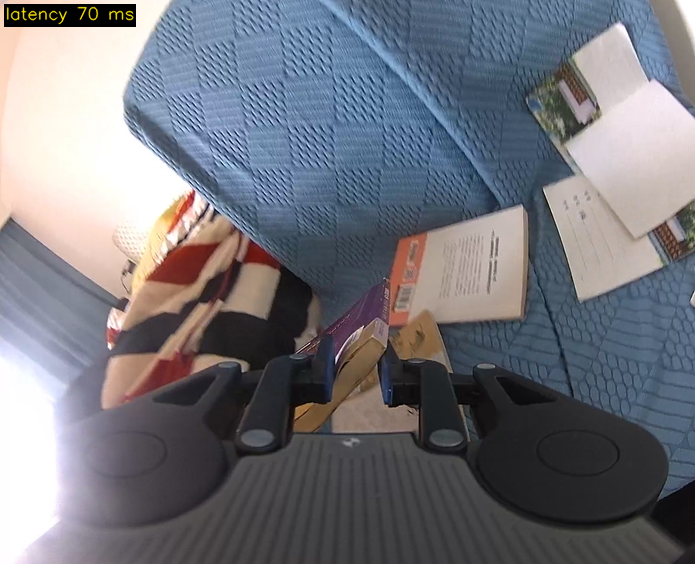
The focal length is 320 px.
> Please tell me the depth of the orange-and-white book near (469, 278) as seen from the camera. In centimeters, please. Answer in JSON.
{"estimate_cm": 36.2}
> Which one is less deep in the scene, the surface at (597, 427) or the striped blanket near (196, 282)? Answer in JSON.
{"estimate": "surface at (597, 427)"}
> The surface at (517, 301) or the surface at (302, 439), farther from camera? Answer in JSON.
{"estimate": "surface at (517, 301)"}
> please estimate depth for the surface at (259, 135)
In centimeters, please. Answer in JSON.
{"estimate_cm": 38.2}
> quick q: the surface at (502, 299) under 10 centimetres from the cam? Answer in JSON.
{"estimate": false}
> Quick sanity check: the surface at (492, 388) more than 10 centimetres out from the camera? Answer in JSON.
{"estimate": false}
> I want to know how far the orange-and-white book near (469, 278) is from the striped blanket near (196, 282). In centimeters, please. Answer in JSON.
{"estimate_cm": 49.8}
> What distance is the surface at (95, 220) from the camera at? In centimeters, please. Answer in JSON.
{"estimate_cm": 174.1}
